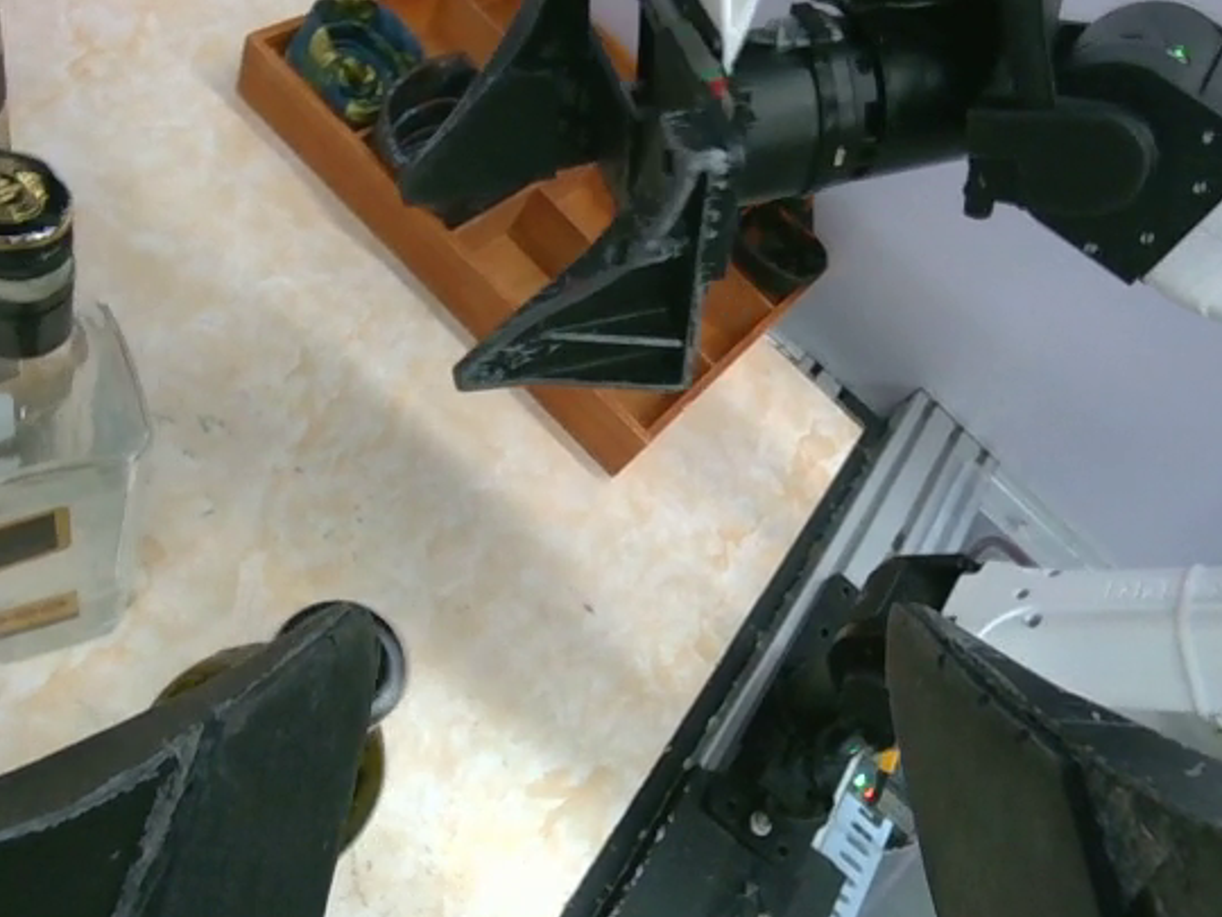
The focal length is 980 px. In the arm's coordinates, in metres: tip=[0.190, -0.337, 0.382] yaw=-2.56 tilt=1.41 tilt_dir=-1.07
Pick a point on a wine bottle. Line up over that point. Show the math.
Wine bottle: pixel (7, 356)
Going straight down, the gripper lands at: (279, 911)
Offset right in the image ≈ -0.124 m
Offset up in the image ≈ 0.109 m
Image right, in the arm's axes = (cos(yaw), sin(yaw)) = (cos(-2.56), sin(-2.56)) = (-0.836, -0.549)
Image up, in the arm's axes = (-sin(yaw), cos(yaw)) = (0.549, -0.836)
Move = offset right * image right + offset up * image up = -0.124 * (-0.836, -0.549) + 0.109 * (0.549, -0.836) = (0.164, -0.023) m
Goal = tip + move = (0.190, -0.337) + (0.164, -0.023) = (0.354, -0.360) m
Length of the move = sqrt(0.164^2 + (-0.023)^2) = 0.166 m
Lined up already (within 0.02 m)? 0.166 >= 0.02, so no
